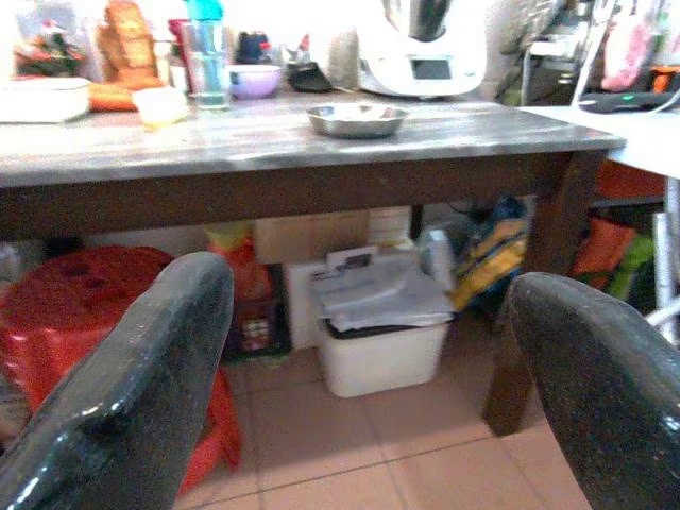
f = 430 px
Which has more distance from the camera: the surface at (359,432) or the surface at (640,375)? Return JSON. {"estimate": "surface at (359,432)"}
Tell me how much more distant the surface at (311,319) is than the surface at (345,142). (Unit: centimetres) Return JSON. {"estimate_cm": 63.5}
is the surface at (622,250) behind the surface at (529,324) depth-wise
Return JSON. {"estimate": true}
